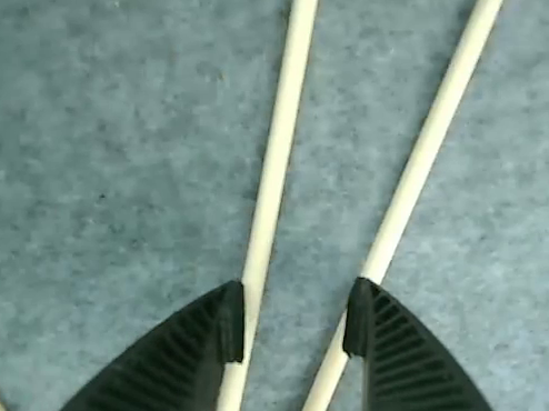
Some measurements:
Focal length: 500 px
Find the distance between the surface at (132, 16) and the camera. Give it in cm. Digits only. 12.7
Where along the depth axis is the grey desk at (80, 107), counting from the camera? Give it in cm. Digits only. 12.8
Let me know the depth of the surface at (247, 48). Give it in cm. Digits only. 12.7
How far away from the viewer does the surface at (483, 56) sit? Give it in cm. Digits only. 12.7
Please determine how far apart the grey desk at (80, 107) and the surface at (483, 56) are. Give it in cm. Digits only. 10.3
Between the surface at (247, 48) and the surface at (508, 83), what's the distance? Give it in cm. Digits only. 6.7
